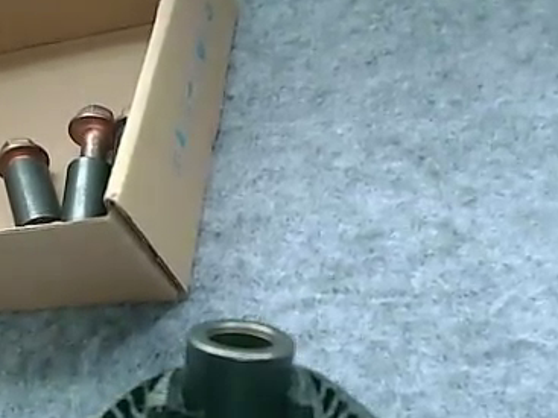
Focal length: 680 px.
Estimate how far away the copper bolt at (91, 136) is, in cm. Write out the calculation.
Real span ≈ 2.1 cm
Edges: (91, 105), (91, 157)
Span in the image = 157 - 105 = 52 px
Distance = focal length * real span / span in the image = 680 * 2.1 / 52 = 27.5 cm
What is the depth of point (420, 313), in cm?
20.2
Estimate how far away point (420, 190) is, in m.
0.225
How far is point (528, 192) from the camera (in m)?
0.213
